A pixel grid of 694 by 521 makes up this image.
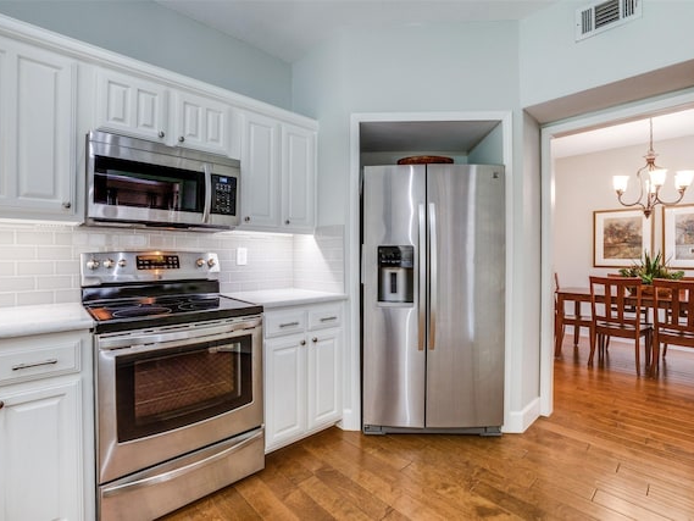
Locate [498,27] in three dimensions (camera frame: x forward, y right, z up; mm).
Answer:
(2620, 1037, 1603)

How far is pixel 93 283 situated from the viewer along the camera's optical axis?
1960 millimetres

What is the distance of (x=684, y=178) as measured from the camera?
4.12 metres

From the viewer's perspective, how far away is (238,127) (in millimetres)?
2331

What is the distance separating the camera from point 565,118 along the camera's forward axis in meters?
2.80

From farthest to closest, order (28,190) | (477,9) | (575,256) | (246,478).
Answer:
(575,256)
(477,9)
(246,478)
(28,190)

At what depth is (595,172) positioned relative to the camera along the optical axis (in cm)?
573

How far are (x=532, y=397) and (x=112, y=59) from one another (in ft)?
11.1

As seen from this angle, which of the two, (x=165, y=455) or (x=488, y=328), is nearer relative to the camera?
(x=165, y=455)

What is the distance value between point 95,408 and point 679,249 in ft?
21.1

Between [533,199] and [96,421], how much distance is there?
9.74 feet

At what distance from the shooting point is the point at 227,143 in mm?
2278

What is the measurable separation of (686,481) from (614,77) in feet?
7.42

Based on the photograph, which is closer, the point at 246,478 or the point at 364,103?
the point at 246,478

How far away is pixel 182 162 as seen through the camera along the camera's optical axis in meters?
2.02

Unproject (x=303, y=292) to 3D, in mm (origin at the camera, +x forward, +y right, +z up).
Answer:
(2767, -329, -235)

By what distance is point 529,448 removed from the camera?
7.93ft

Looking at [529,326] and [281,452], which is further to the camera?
[529,326]

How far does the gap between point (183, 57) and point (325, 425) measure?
8.69 ft

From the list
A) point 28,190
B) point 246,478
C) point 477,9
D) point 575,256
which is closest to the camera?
point 28,190

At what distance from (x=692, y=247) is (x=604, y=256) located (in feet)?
3.09

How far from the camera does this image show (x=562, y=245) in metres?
6.05

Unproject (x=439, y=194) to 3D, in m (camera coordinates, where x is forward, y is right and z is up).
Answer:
(2.47, 0.60, 0.43)
